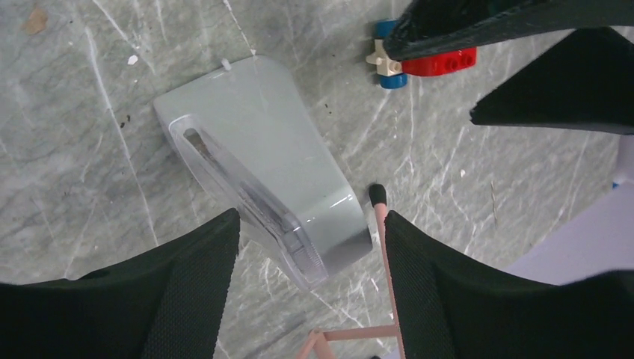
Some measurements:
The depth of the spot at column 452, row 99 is 15.0 in.
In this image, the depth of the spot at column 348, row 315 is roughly 18.7 in.
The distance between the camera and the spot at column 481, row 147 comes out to 17.1 in.
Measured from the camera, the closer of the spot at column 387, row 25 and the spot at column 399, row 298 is the spot at column 399, row 298.
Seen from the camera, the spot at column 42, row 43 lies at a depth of 8.7 in.
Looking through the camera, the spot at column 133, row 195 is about 11.3 in away.
